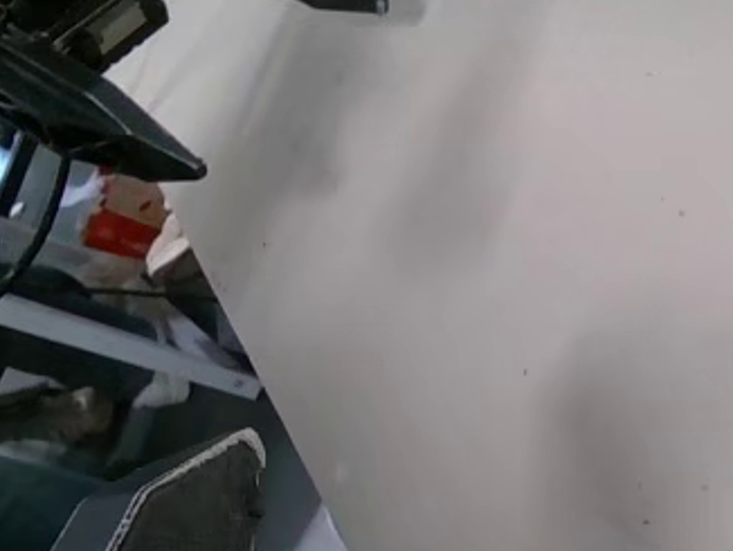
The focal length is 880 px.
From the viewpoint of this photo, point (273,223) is 30.5 centimetres away.
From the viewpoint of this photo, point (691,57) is 18.3 centimetres away.
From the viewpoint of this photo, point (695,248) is 16.4 centimetres away.
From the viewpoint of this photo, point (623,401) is 16.6 centimetres away.
